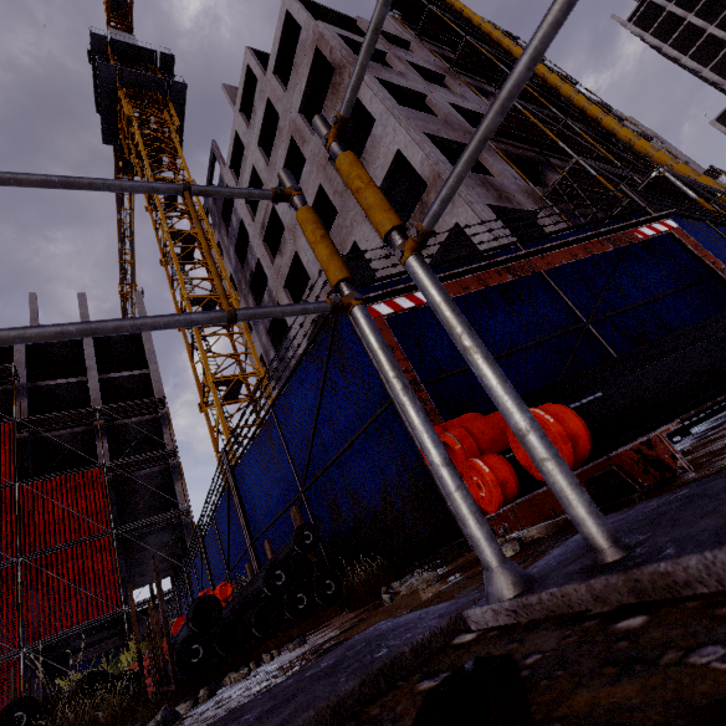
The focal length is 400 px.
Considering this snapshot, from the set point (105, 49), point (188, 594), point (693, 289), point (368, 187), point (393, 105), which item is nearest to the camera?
point (368, 187)

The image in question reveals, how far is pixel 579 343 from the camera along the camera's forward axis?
3568mm

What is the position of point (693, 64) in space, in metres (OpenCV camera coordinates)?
(49.95, -45.28, 60.26)

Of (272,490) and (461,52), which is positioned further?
(461,52)

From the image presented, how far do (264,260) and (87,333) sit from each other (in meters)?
25.8

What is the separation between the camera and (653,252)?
4.49 metres

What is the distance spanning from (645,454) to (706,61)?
313 ft

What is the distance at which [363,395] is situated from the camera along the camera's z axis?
3.58 m

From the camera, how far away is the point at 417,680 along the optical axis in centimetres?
69

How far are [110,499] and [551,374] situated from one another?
2618 centimetres

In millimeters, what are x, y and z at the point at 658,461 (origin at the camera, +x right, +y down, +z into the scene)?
(864, 289, 1176)

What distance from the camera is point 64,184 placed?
3.34 feet

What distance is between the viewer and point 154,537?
25.0 metres

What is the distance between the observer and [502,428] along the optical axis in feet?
7.16

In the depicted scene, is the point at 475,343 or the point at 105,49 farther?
the point at 105,49

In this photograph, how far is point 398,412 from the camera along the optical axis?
10.2ft

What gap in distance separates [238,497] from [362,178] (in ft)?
19.1

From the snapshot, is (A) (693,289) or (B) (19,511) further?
(B) (19,511)

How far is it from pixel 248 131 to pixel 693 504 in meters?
29.3

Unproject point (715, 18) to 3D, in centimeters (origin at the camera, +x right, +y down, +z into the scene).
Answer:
(5369, -5260, 6064)

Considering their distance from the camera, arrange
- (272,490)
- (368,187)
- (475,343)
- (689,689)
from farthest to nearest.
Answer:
(272,490)
(368,187)
(475,343)
(689,689)

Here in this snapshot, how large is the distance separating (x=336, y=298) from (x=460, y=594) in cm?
107

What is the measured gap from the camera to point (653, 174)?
810 centimetres
